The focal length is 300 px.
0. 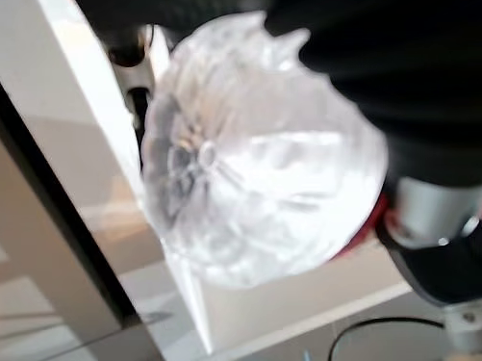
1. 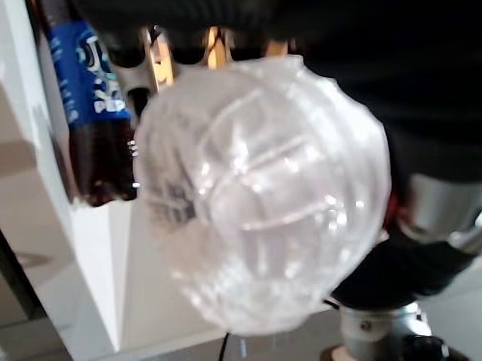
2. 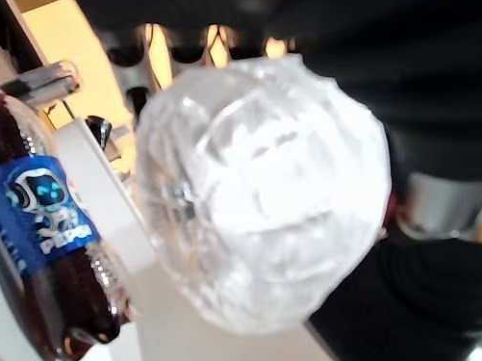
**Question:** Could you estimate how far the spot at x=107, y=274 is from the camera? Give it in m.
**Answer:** 0.221 m.

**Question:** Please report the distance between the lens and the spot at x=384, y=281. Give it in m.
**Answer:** 0.136 m.

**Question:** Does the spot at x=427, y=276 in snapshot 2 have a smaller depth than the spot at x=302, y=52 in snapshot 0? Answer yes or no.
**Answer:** No.

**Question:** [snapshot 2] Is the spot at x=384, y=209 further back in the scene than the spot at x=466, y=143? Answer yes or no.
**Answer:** Yes.

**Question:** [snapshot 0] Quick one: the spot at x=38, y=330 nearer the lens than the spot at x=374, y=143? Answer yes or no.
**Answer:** No.

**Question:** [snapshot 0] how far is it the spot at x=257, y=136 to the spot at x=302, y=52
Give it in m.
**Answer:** 0.024 m.

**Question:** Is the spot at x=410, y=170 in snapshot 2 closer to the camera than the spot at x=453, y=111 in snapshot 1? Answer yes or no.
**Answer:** No.

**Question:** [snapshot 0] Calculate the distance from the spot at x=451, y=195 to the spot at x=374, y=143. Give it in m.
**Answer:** 0.025 m.

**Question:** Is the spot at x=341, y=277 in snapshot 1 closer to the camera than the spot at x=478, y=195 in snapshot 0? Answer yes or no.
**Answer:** No.

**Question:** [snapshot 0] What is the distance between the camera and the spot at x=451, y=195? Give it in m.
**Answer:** 0.086 m.

